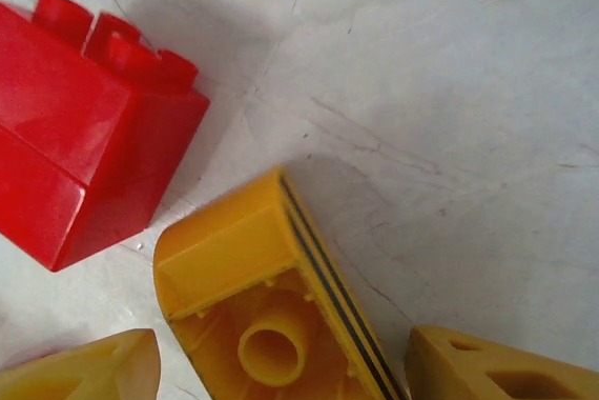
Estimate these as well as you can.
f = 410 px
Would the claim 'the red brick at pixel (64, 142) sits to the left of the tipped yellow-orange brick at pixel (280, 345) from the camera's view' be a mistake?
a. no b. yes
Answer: a
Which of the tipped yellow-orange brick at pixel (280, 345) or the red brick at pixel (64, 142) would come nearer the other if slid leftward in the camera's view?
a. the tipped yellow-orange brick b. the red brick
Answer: a
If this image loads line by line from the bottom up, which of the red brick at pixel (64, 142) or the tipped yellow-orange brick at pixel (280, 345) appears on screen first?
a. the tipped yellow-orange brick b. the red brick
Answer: a
